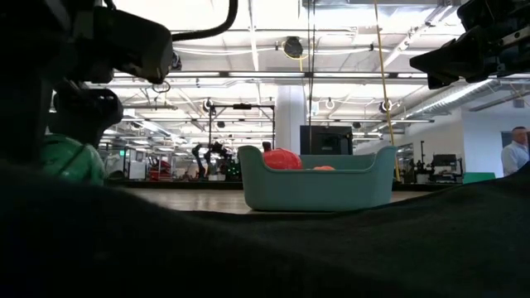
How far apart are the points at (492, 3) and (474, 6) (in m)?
0.024
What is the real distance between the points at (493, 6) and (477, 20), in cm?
2.8
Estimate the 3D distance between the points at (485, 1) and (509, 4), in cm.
2.7
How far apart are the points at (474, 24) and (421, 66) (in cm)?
10.2
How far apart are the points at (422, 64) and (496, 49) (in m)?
0.080
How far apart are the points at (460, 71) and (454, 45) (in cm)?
3.4
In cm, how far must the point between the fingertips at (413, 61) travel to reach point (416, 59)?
0.5
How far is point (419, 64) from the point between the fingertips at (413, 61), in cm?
0.9
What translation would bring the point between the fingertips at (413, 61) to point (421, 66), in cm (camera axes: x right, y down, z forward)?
1.0, 0.7, -0.1
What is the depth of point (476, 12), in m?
0.370
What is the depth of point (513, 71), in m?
0.366
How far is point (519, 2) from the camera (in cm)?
33.0
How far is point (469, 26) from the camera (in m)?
0.390
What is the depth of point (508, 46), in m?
0.322
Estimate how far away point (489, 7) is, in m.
0.350
